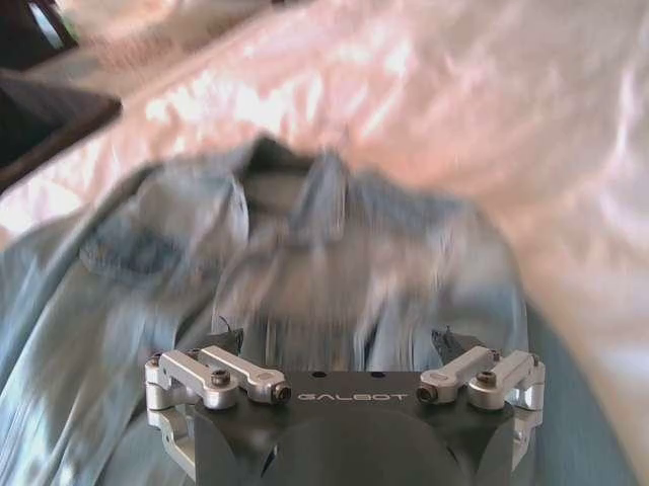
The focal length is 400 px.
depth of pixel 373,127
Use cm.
65.0 centimeters
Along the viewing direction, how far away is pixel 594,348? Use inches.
14.7 inches
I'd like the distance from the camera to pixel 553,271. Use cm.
43.3 centimeters
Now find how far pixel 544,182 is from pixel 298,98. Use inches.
17.1 inches
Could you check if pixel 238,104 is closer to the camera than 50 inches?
yes
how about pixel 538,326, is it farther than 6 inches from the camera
yes
